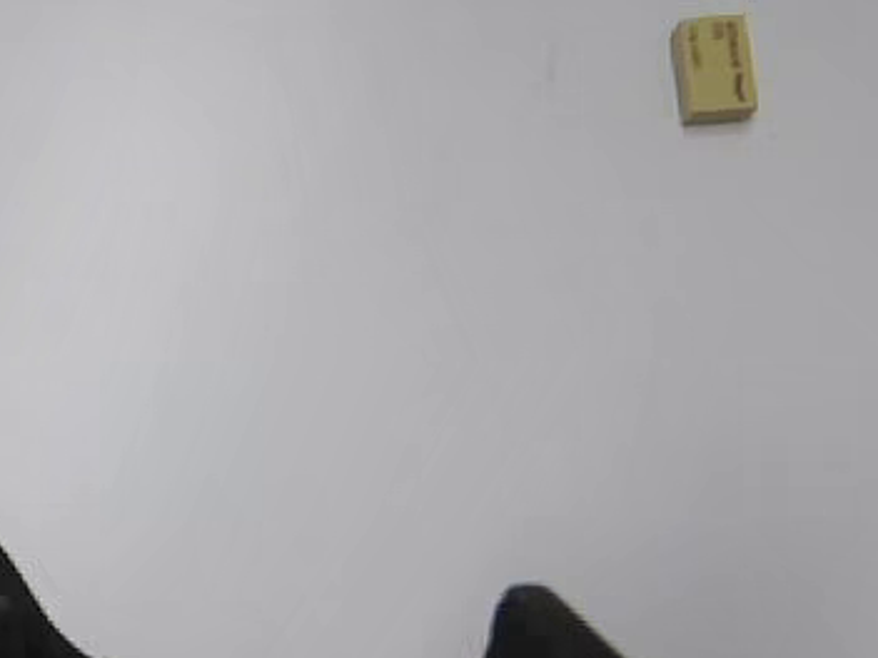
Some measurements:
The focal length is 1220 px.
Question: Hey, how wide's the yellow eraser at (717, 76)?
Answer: 2.4 centimeters

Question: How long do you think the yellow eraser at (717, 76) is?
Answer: 3.3 centimeters

